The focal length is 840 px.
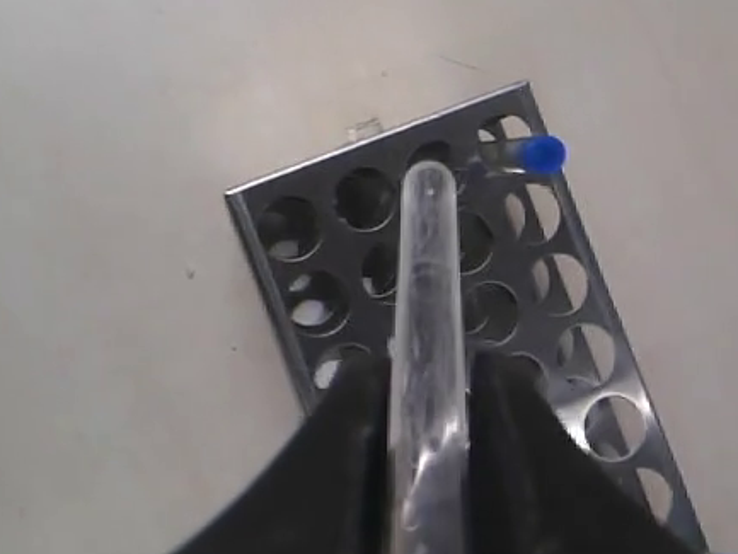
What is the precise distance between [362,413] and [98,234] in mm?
268

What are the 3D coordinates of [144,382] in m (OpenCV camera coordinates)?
(-0.088, 0.041, 0.346)

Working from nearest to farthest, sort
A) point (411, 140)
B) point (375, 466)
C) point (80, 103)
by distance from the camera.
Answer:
point (375, 466) < point (411, 140) < point (80, 103)

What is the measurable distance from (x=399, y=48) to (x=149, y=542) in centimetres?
22.4

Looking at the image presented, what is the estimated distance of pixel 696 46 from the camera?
37.9 cm

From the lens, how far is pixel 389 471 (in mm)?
99

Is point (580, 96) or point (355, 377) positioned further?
point (580, 96)

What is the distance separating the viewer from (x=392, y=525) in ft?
0.305

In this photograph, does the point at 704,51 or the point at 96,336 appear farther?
the point at 704,51

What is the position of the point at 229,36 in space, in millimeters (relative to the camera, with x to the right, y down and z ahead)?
(-58, -100, 349)

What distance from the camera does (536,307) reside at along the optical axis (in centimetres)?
28.3

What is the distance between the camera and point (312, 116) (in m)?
0.354

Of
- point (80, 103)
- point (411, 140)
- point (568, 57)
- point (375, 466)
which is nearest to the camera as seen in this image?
point (375, 466)

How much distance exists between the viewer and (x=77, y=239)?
1.122ft

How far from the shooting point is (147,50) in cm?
34.5

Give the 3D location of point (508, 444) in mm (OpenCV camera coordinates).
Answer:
(15, 18, 92)

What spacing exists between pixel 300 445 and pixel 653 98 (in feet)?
1.091

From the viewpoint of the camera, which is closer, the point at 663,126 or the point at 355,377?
the point at 355,377

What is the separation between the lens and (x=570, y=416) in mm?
284

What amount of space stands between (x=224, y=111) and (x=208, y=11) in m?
0.043

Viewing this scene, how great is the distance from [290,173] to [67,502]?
0.543 feet

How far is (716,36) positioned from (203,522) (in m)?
0.312

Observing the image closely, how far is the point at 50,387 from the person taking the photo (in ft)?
1.120
